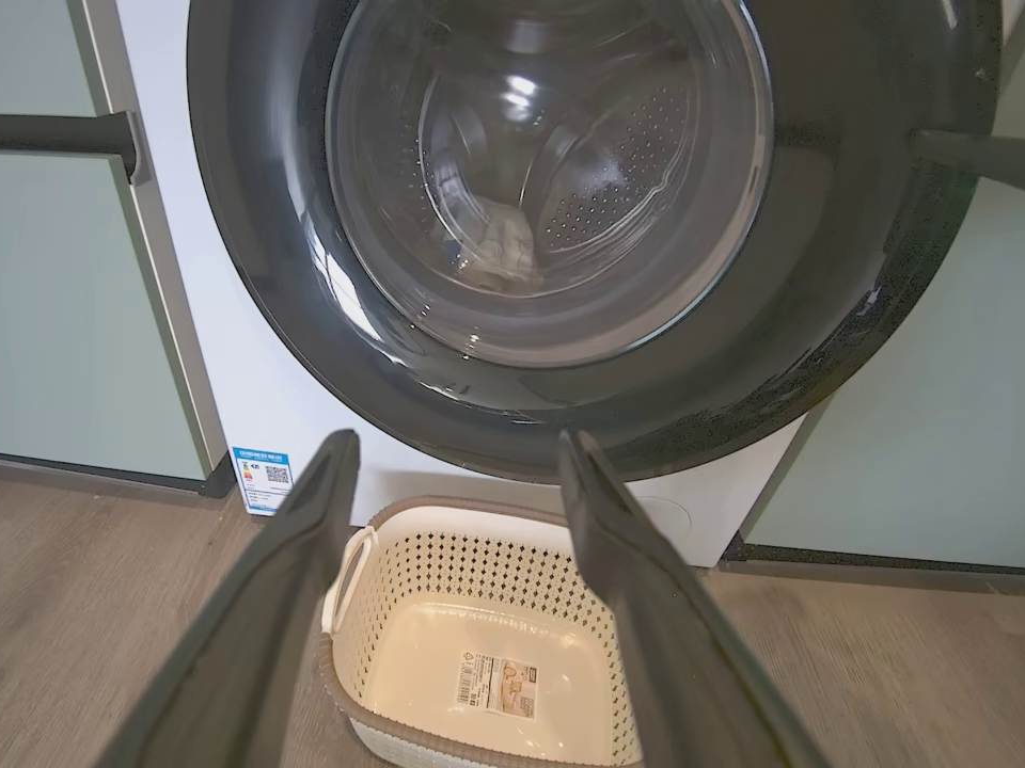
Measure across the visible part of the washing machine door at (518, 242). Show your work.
True size ≈ 51.9 cm
Endpoints: (223, 242), (951, 242)
Apparent size = 951 - 223 = 728 px
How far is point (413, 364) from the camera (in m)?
0.48
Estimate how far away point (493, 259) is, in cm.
45.9
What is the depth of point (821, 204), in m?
0.35
